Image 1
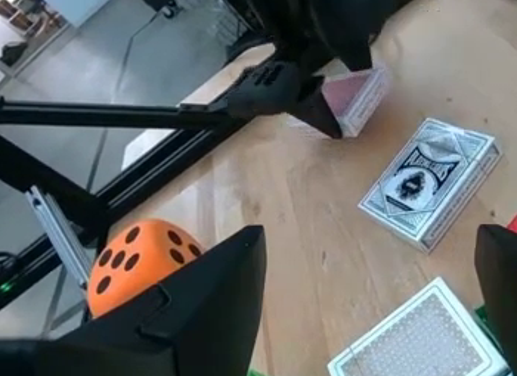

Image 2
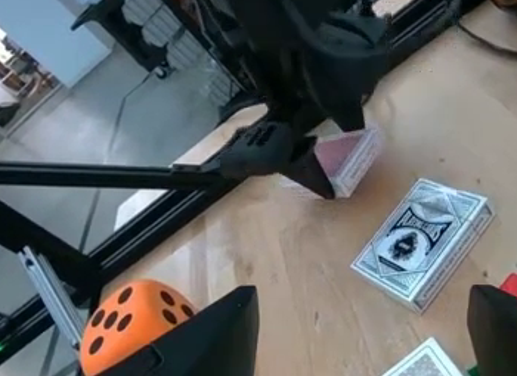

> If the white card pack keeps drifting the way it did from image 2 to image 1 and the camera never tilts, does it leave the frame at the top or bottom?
top
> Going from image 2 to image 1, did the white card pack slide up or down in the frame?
up
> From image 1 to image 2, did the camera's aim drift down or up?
up
